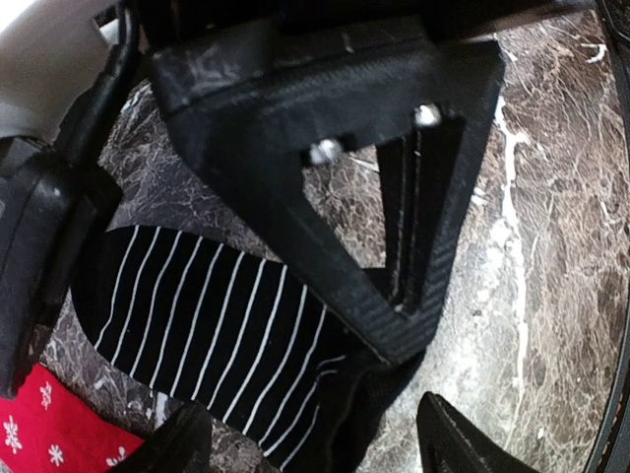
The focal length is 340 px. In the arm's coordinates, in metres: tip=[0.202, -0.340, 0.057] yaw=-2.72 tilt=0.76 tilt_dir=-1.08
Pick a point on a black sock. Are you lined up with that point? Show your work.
Black sock: pixel (207, 320)
Spot straight below the gripper: (319, 397)
Gap right in the picture ≈ -0.051 m
Gap up in the picture ≈ 0.033 m
Picture right, in the arm's axes = (cos(yaw), sin(yaw)) = (cos(-2.72), sin(-2.72)) = (-0.912, -0.409)
Picture up, in the arm's axes = (-sin(yaw), cos(yaw)) = (0.409, -0.912)
Move = gap right × picture right + gap up × picture up = -0.051 × (-0.912, -0.409) + 0.033 × (0.409, -0.912) = (0.060, -0.009) m
Target = tip + move = (0.202, -0.340) + (0.060, -0.009) = (0.262, -0.349) m
Length of the move = √(0.060² + (-0.009)²) = 0.061 m
Lined up (within 0.02 m)? 0.061 ≥ 0.02, so no
